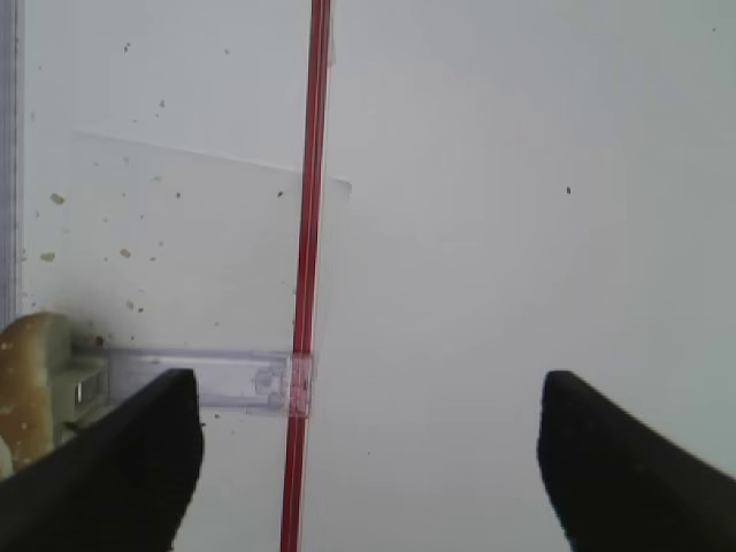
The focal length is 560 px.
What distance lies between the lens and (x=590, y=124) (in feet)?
1.099

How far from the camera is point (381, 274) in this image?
0.334m

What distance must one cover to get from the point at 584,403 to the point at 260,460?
27.9cm

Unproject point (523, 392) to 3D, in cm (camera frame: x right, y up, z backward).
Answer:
(9.5, -8.3, -35.1)

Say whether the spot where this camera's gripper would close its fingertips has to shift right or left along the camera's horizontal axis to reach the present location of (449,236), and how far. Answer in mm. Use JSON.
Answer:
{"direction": "right", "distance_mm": 47}

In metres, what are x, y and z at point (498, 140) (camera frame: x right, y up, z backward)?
(0.075, 0.069, -0.331)

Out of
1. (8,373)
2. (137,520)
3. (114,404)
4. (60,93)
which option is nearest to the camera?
(137,520)

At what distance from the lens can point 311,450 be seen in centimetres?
34.2

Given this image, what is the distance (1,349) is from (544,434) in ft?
0.791

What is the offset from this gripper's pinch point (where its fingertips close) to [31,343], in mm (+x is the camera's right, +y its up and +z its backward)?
(-150, -4, -132)

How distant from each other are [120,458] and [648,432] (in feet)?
0.271

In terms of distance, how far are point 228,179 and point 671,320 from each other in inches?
11.17

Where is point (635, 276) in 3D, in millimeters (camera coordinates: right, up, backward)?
(163, -11, -349)

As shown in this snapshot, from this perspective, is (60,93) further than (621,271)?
No

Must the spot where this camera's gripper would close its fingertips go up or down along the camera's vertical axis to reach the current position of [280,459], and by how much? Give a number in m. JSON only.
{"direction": "down", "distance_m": 0.088}

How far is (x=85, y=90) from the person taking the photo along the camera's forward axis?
306mm

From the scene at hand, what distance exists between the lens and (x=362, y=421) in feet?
1.125

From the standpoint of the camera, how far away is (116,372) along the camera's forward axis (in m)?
0.325

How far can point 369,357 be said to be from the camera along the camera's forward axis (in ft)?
1.112

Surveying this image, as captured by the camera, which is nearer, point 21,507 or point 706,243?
point 21,507

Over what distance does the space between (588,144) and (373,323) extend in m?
0.167

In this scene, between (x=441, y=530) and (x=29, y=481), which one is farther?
(x=441, y=530)

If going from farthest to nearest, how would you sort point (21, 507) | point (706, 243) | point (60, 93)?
point (706, 243)
point (60, 93)
point (21, 507)

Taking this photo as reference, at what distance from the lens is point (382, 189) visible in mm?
328

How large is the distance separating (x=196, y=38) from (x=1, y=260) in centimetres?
16.3

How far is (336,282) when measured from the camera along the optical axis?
0.332 meters

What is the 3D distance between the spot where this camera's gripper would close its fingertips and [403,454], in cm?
24.6
